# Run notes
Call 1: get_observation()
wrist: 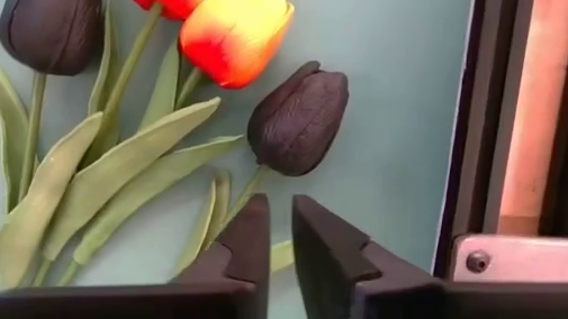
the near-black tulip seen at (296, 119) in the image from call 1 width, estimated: 3.2 centimeters
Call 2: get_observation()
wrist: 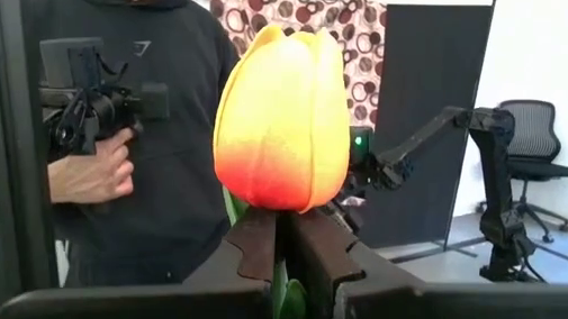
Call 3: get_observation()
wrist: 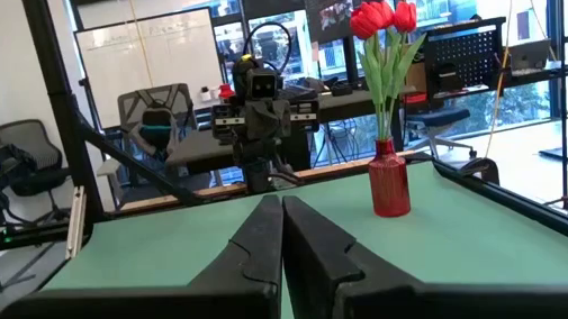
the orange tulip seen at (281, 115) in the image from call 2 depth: 9.0 centimeters
